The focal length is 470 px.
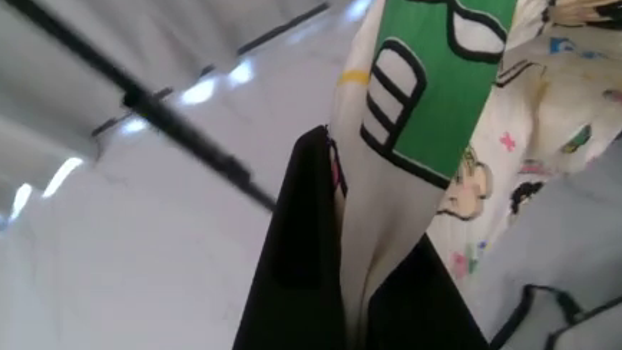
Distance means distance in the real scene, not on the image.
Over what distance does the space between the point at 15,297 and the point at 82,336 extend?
0.297 meters

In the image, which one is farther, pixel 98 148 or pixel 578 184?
pixel 98 148

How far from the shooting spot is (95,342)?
49.12 inches

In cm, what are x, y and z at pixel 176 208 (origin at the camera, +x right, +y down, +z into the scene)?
(-37.8, 9.4, 130.9)

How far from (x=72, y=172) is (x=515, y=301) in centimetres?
131.3

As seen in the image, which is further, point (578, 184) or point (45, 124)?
point (45, 124)

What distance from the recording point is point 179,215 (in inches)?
51.13

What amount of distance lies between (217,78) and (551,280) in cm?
103.2

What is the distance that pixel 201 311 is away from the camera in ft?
3.887

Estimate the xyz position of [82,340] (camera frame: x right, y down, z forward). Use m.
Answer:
(-0.621, 0.449, 1.260)

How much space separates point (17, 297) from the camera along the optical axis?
1.376 meters

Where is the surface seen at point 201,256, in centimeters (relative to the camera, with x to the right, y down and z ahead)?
(-29.1, 21.4, 123.8)

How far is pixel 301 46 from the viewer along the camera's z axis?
1.366m

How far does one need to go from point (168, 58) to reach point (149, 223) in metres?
0.479

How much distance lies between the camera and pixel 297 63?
53.10 inches

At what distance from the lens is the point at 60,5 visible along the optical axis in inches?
43.22

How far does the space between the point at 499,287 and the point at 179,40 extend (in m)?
1.034

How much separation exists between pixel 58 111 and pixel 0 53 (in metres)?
0.246

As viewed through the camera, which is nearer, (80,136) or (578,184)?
(578,184)

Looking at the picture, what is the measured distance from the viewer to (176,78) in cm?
139.2

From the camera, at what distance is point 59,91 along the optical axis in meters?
1.310
